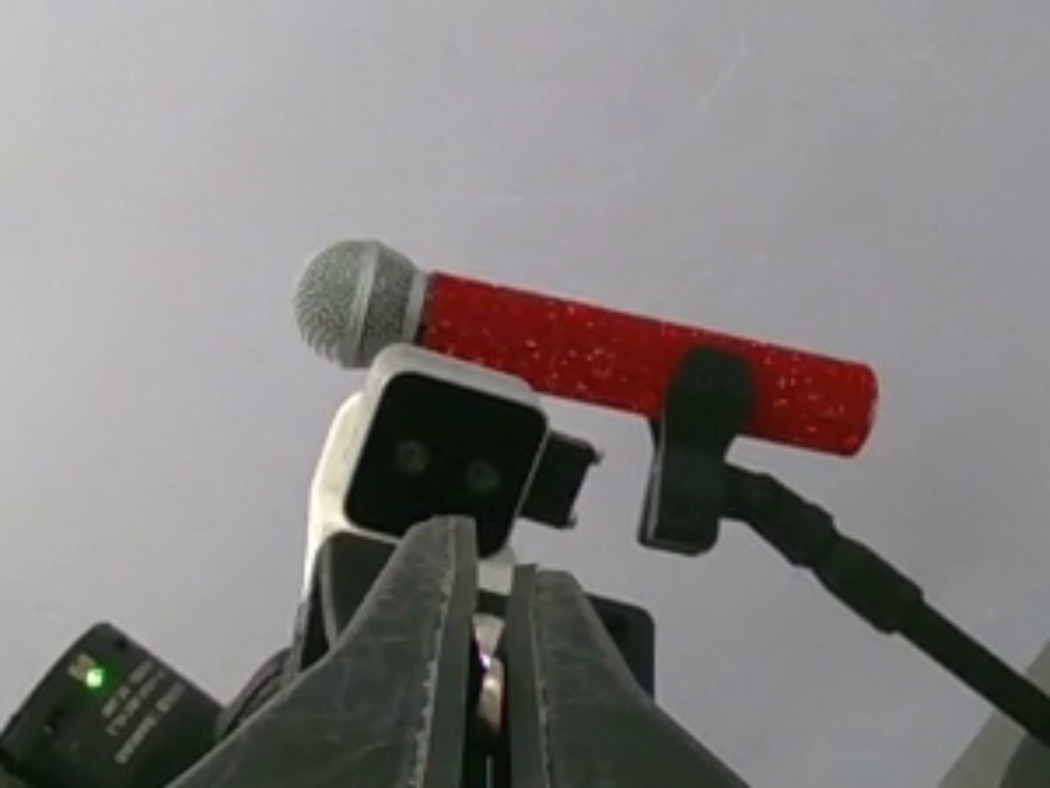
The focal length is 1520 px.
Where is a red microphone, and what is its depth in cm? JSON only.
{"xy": [589, 351], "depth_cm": 58.3}
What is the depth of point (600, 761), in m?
0.092
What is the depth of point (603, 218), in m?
0.790
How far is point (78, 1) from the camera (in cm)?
77.4
